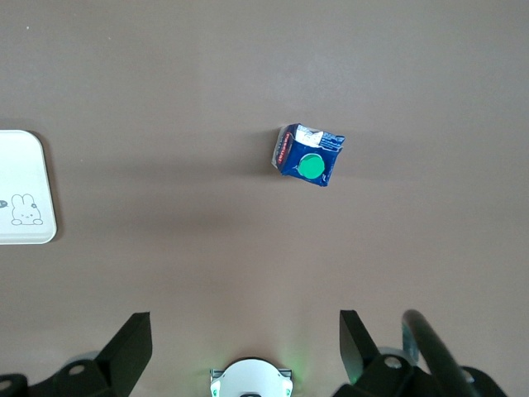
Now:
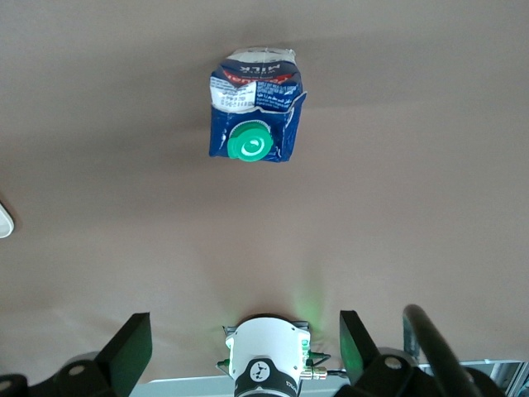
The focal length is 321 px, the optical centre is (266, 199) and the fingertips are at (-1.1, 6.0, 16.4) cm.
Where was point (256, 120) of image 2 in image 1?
[317, 154]
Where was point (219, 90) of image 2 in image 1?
[302, 132]
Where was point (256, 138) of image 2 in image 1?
[315, 164]
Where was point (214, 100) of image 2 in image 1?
[298, 137]
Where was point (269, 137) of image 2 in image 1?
[322, 165]
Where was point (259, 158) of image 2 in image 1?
[311, 178]
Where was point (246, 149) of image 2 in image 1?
[308, 170]
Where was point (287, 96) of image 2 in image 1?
[338, 142]
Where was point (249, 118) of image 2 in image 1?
[314, 151]
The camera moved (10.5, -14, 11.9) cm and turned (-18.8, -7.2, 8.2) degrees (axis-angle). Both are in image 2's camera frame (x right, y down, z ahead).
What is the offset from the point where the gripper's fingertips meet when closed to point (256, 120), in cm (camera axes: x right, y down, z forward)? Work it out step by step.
In image 1: (317, 154)
Lens distortion: small
Corrected for the turn = (317, 154) rotated by (18.8, 7.2, -8.2) degrees = (352, 23)
Shift in y = 23 - 120 = -97 px
Pixels from centre = 23 - 199 = -176 px
Depth = (focal length · move down - pixels from centre · move ahead) / shift = (321 · (-14) - (-176) · 11.9) / (-97) = (-4494 - (-2094.4)) / (-97) = -2399.6 / (-97) = 24.7 cm
Right of the camera = (x - centre x) · depth / focal length = (256 - 266) · 24.7 / 321 = -0.8 cm
Down from the camera = (y - centre y) · depth / focal length = (120 - 199) · 24.7 / 321 = -6.1 cm
Offset = (right, down, depth) - fingertips = (-0.8, -6.1, 24.7) - (-1.1, 6.0, 16.4) = (0.3, -12.1, 8.3) cm
Between the fingers? no
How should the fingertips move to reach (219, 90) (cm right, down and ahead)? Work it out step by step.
In image 1: (302, 132)
Lens distortion: small
Corrected for the turn = (302, 132) rotated by (18.8, 7.2, -8.2) degrees = (332, -2)
Shift in x = 332 - 219 = 113 px
Pixels from centre = 332 - 266 = 66 px
Depth = (focal length · move right - pixels from centre · move ahead) / shift = (321 · 10.5 - 66 · 11.9) / 113 = (3370.5 - 785.4) / 113 = 2585.1 / 113 = 22.9 cm
Right of the camera = (x - centre x) · depth / focal length = (219 - 266) · 22.9 / 321 = -3.4 cm
Down from the camera = (y - centre y) · depth / focal length = (90 - 199) · 22.9 / 321 = -7.8 cm
Offset = (right, down, depth) - fingertips = (-3.4, -7.8, 22.9) - (-1.1, 6.0, 16.4) = (-2.3, -13.8, 6.5) cm
Between the fingers? no
